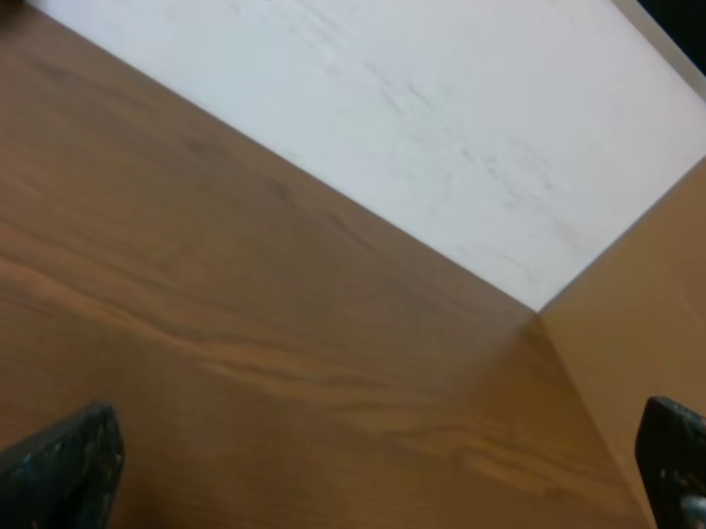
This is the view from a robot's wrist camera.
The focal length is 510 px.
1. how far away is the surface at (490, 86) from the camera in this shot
Roughly 57.5 centimeters from the viewpoint.
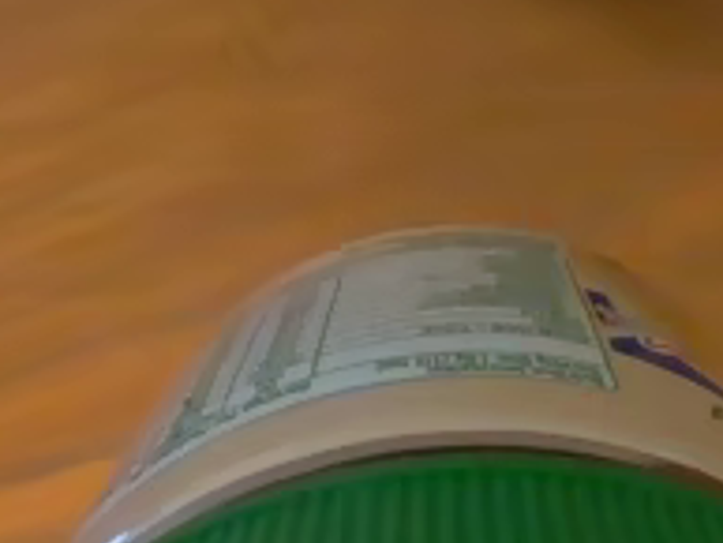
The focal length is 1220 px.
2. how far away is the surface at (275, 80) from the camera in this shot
Roughly 31.5 centimeters from the viewpoint.
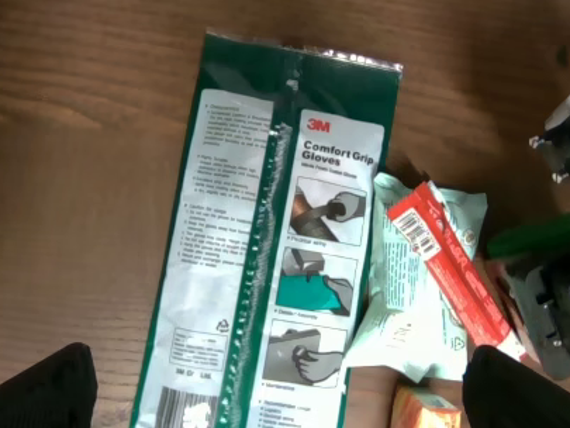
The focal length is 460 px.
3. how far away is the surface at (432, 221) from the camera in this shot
Roughly 28.7 centimeters from the viewpoint.
